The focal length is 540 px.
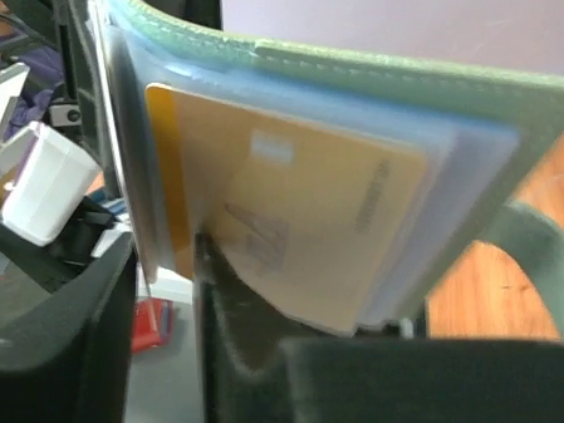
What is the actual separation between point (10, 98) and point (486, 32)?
20.91 inches

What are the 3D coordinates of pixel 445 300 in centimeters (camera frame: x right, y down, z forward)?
(15.5, 8.6, 56.7)

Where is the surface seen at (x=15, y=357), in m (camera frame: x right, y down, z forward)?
(-0.033, 0.018, 0.063)

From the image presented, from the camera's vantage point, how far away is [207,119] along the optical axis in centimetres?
10.7

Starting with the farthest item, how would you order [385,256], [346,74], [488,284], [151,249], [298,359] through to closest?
[488,284] > [151,249] > [385,256] > [346,74] > [298,359]

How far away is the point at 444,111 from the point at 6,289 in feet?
11.432

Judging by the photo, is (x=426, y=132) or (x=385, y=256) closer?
(x=426, y=132)

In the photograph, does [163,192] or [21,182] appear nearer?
[163,192]

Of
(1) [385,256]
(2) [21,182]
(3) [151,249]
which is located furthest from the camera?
(2) [21,182]

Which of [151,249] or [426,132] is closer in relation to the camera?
[426,132]

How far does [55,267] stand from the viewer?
489 mm

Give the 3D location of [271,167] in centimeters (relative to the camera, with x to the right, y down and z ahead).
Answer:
(-0.2, -0.9, 11.2)

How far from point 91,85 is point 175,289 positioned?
0.321 metres

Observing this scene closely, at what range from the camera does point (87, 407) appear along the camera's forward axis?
0.070 metres

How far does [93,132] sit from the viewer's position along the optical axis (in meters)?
0.216

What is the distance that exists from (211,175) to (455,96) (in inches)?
2.12

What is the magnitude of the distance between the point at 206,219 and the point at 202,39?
0.171 feet

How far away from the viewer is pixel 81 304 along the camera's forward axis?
90 millimetres

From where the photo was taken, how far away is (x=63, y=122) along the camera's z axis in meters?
0.230

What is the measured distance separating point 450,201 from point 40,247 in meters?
0.460

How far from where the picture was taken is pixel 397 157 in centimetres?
10.0

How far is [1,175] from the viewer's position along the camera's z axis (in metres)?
0.571

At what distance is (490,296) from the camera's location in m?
0.545
